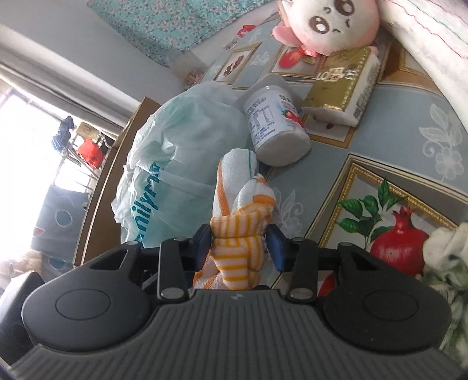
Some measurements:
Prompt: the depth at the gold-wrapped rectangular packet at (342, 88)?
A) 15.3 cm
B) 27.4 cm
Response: A

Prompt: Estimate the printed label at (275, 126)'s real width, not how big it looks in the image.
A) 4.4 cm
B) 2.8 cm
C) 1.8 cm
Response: A

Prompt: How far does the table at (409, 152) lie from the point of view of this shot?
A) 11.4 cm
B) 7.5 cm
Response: A

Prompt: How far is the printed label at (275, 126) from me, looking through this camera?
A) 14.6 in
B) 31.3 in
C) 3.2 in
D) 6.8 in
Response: D

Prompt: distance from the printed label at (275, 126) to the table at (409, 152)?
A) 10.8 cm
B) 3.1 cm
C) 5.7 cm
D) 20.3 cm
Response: A

